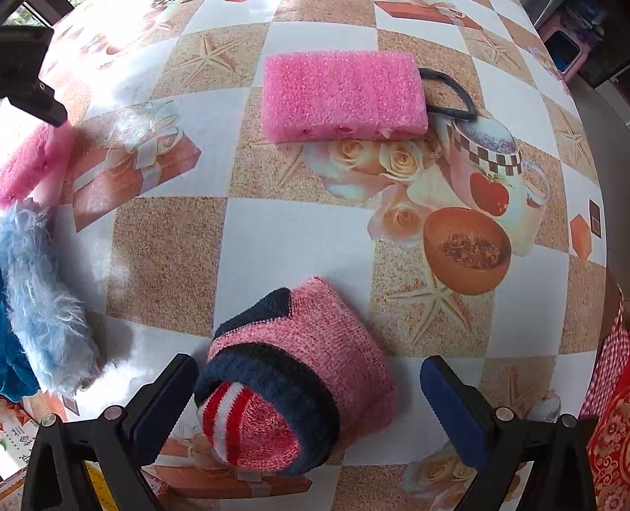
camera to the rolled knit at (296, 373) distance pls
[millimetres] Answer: ~67 millimeters
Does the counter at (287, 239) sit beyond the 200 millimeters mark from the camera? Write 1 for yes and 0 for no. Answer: 0
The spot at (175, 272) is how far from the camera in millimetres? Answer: ~108 millimeters
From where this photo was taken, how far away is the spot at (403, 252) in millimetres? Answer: ~109 millimeters
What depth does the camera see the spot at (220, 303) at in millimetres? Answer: ~106 millimeters
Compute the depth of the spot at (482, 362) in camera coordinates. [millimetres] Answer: ~104 millimeters
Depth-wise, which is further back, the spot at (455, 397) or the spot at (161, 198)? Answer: the spot at (161, 198)
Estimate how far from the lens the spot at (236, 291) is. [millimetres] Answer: ~107 millimeters
